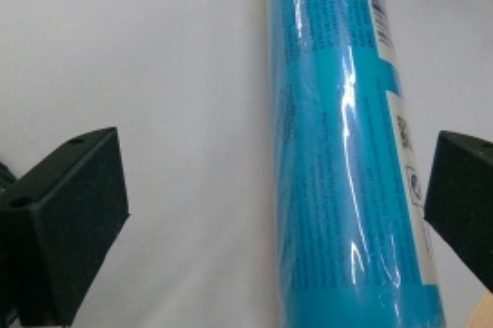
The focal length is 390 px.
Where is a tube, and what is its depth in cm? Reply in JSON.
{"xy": [347, 169], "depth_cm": 14.4}
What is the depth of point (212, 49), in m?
0.225
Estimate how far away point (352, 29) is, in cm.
16.6
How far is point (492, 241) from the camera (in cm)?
8.1
